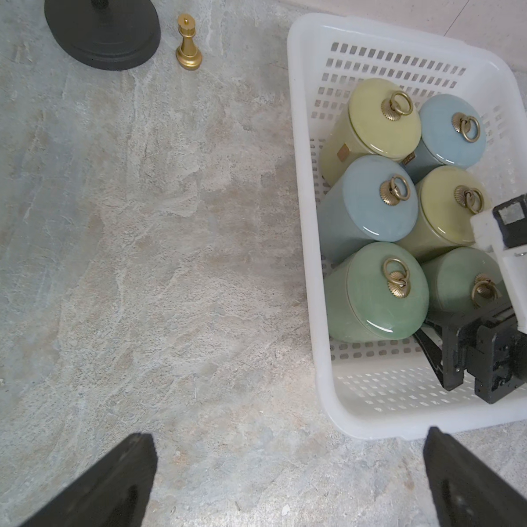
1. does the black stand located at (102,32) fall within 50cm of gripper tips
yes
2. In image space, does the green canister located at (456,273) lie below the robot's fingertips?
No.
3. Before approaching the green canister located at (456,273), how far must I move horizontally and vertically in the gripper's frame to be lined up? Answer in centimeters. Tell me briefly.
Go 14.7cm to the right and 3.1cm down.
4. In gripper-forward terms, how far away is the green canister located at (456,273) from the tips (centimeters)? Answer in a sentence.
Projected onto the approach axis, the distance from the fingertips to the green canister located at (456,273) comes to 17.4cm.
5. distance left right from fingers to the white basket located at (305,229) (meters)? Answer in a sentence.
To line the gripper up with the white basket located at (305,229), it needs to move 0.010m to the right.
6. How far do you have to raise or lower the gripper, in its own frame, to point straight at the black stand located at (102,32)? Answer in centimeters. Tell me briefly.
Go 16.1cm up.
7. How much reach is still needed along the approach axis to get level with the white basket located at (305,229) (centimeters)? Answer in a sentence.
The white basket located at (305,229) lies ahead of the gripper tips, along the gripper axis, by 15.7cm.
